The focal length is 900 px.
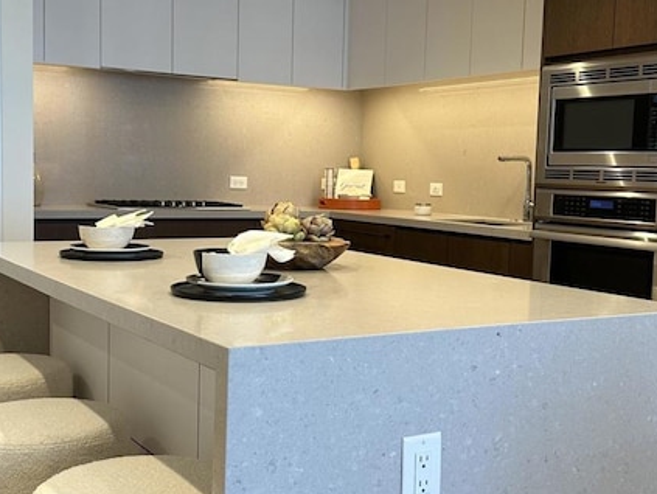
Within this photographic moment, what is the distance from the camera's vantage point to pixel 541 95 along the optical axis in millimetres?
3862

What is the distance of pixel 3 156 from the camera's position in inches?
142

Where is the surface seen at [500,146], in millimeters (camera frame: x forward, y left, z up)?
(4936, -955, 555)

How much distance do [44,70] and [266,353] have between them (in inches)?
166

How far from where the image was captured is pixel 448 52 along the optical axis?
4.72m

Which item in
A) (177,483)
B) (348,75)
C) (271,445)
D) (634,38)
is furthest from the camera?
(348,75)

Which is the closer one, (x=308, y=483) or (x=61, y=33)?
(x=308, y=483)

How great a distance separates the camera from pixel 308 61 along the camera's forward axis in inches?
214

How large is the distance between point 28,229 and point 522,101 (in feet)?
8.58

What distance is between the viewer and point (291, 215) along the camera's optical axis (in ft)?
7.34

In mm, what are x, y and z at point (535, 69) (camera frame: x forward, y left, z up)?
(4244, -985, 848)

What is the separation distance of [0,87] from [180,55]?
5.13 ft

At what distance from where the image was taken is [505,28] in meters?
4.32

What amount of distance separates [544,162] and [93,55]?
245 centimetres

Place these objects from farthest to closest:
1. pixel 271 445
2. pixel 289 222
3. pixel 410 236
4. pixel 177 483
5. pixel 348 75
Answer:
pixel 348 75
pixel 410 236
pixel 289 222
pixel 177 483
pixel 271 445

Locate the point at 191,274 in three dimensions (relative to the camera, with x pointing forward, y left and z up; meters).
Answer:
(2.07, 0.32, -0.06)

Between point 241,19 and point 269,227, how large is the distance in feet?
10.5

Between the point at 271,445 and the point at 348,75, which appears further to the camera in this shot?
the point at 348,75

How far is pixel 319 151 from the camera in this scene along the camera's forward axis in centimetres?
595

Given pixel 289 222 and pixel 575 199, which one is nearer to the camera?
pixel 289 222

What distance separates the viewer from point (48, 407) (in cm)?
203

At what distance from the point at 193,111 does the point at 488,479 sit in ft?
14.2

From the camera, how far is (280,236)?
5.89ft
